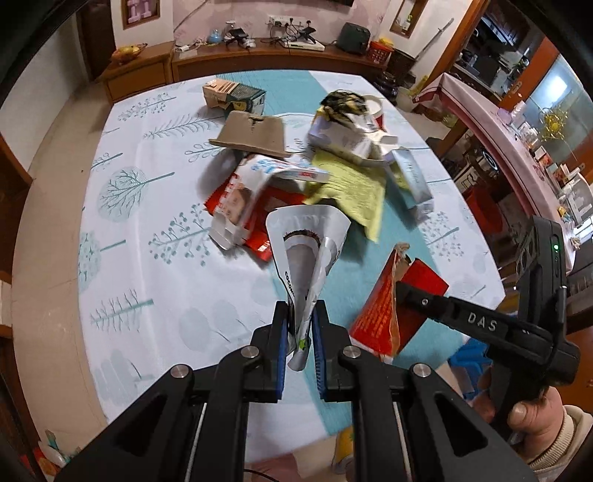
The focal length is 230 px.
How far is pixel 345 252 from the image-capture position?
26.1 cm

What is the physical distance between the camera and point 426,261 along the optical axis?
281 millimetres

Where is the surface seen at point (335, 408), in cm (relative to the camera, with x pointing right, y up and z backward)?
(4.2, -16.2, -19.2)

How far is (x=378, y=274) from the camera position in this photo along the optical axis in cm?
25.8

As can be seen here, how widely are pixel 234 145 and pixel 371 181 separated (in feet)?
0.611

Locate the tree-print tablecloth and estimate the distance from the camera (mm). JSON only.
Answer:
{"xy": [148, 297], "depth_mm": 200}

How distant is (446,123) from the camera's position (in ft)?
6.156

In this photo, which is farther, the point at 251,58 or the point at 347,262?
the point at 251,58

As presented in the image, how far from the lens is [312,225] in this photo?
102 mm

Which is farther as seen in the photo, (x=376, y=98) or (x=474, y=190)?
(x=474, y=190)

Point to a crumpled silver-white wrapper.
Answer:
(310, 252)

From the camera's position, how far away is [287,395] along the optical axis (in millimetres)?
191

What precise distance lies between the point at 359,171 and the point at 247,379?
29.3cm

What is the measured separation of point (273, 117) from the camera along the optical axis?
0.737 ft

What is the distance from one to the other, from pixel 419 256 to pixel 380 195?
0.326ft

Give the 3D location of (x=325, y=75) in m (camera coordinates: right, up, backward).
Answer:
(0.075, 0.435, -0.442)

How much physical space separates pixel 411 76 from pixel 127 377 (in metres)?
2.715

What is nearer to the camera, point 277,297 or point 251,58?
point 277,297

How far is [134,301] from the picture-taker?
0.637 ft
